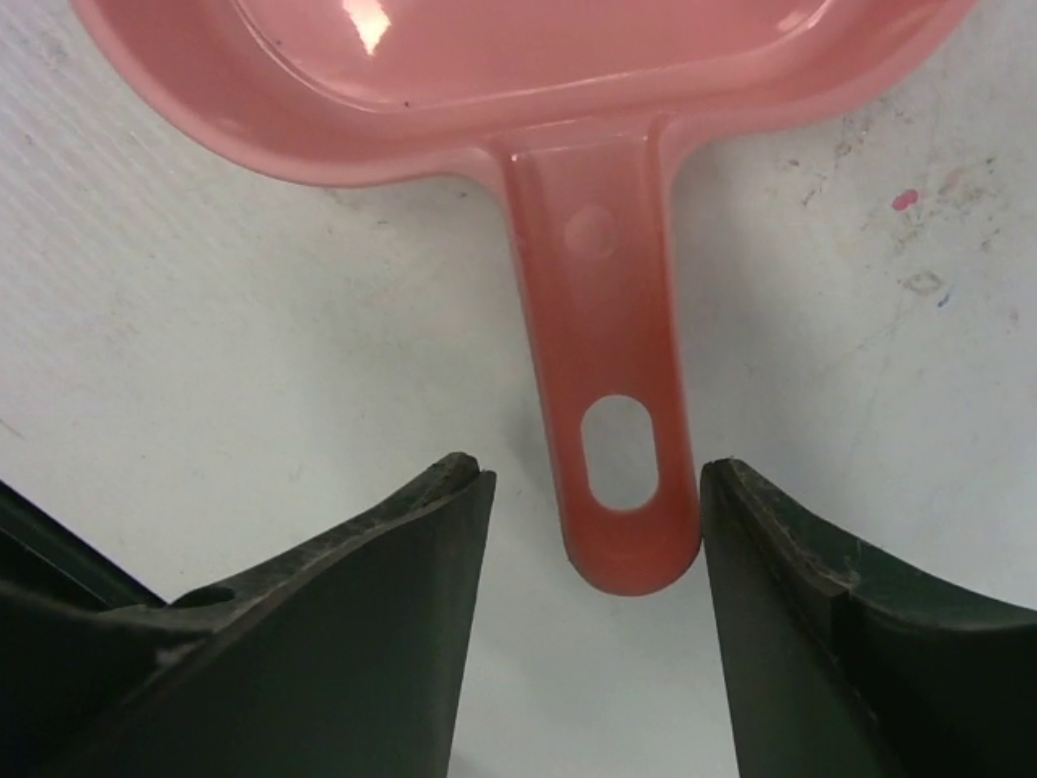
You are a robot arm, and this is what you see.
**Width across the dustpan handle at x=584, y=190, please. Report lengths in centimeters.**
2.5 centimeters

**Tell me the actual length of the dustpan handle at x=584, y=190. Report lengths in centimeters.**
8.5 centimeters

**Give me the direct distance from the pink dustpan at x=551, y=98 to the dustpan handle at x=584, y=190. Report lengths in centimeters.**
2.7 centimeters

